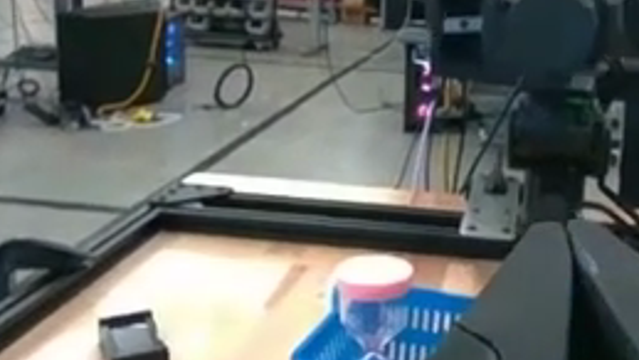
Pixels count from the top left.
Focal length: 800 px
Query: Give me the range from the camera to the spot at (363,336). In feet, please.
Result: About 1.5 ft
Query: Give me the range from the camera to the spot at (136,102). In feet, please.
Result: About 15.7 ft
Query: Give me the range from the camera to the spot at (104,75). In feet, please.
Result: About 15.1 ft
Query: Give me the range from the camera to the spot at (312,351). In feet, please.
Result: About 1.5 ft
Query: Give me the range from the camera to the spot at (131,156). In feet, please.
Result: About 12.9 ft
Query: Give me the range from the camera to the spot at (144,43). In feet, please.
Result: About 15.5 ft
